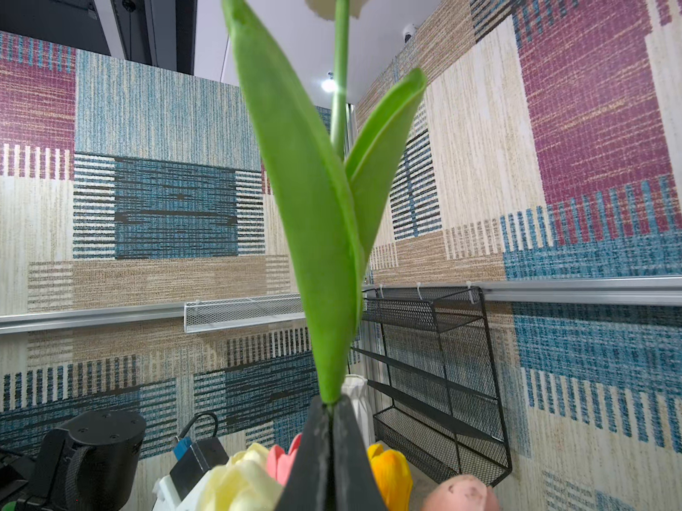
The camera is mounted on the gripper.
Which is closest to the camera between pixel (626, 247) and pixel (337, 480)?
pixel (337, 480)
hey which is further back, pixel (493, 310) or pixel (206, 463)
pixel (493, 310)
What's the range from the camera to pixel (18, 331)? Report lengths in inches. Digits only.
19.5
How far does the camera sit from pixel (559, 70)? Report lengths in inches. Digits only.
17.0
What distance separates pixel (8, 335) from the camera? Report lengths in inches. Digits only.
19.9
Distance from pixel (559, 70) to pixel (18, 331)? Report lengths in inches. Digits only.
38.5
